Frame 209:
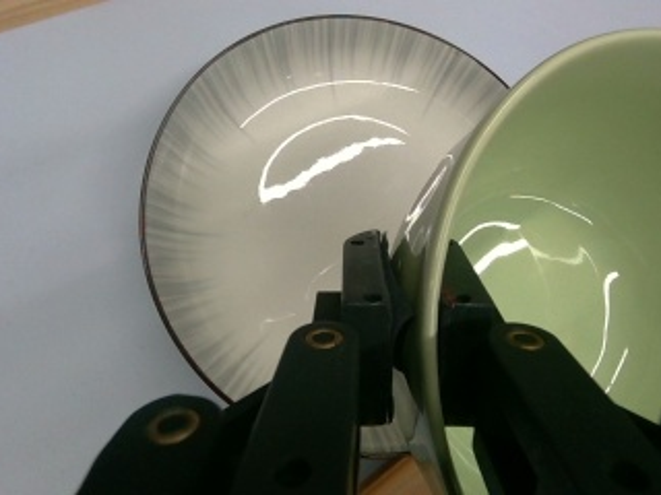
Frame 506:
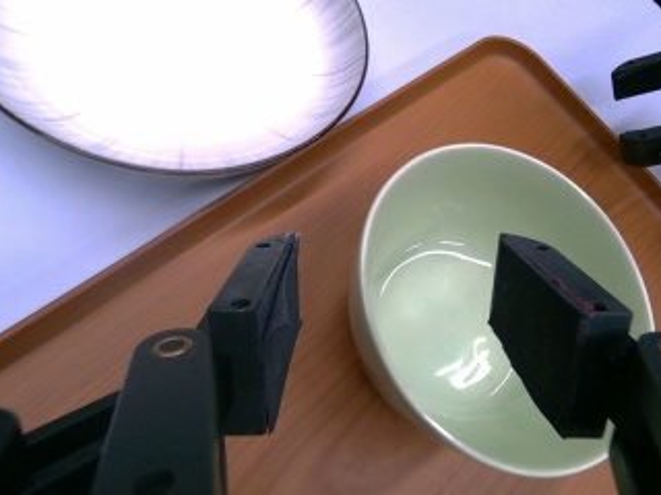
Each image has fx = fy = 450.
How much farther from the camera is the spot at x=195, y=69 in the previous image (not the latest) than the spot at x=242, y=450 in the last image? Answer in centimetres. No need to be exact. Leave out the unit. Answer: 4
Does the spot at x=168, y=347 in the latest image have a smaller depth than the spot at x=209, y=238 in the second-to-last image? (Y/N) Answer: Y
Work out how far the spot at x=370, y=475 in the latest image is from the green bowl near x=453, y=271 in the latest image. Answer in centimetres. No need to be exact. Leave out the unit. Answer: 10
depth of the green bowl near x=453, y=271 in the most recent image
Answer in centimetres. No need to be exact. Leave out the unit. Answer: 22
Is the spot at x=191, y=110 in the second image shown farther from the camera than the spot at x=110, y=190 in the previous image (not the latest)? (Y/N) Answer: Y
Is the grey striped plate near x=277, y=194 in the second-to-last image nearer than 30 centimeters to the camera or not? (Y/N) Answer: Y
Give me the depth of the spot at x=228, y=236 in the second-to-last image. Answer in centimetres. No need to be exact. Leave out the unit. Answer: 19
